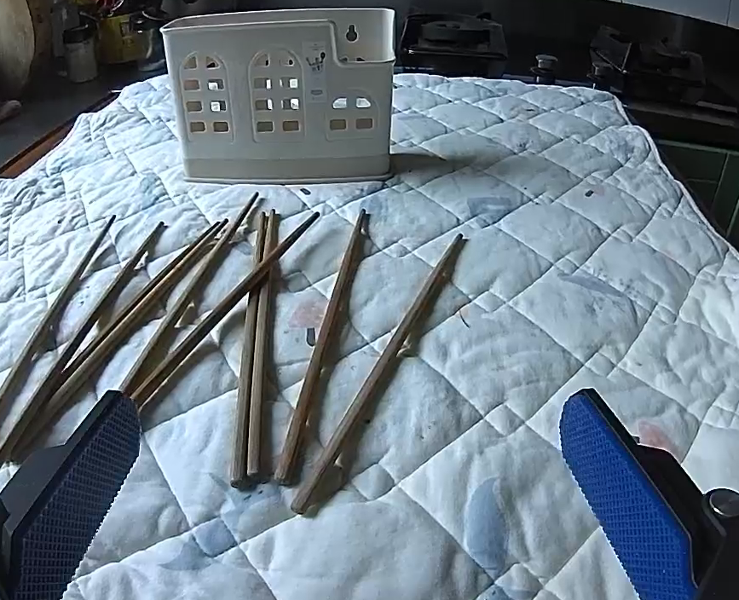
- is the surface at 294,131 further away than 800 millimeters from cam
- No.
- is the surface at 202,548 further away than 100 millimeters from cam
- Yes.
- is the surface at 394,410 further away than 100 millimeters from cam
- Yes.
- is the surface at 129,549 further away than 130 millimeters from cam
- Yes.
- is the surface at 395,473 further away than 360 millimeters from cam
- No.
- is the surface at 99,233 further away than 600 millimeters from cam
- No.
